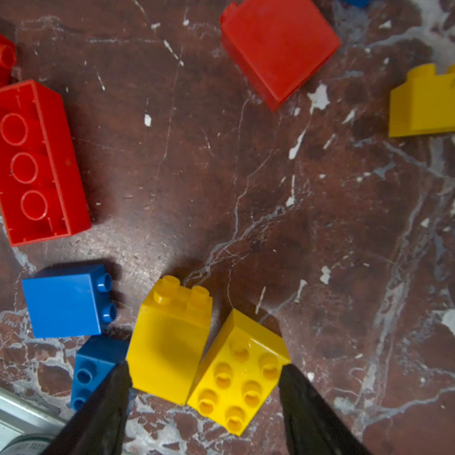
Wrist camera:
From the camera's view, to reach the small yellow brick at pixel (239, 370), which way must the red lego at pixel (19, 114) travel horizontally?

Right.

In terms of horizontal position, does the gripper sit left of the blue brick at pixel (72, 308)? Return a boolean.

False

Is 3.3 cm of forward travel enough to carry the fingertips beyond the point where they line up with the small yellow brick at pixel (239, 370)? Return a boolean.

True

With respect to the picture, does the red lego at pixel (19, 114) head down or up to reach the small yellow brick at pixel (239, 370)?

Down.

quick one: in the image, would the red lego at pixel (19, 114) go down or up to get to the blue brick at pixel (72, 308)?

Down.

